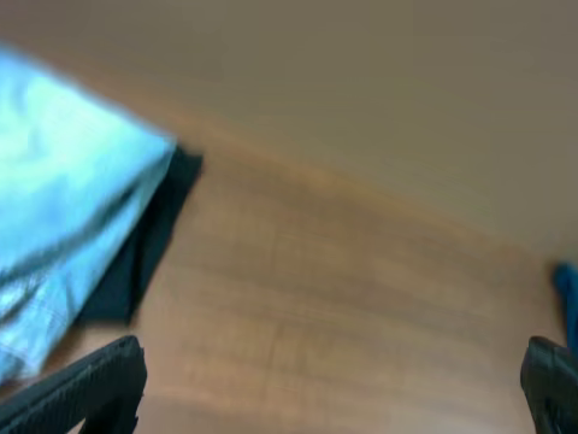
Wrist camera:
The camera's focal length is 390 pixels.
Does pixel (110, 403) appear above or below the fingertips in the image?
below
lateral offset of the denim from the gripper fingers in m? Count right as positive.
-0.266
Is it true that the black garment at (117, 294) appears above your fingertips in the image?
yes
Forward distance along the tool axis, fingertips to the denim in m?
0.286
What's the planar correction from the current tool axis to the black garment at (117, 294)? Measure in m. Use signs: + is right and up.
(-0.207, -0.154)
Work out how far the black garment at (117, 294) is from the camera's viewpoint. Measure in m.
0.366
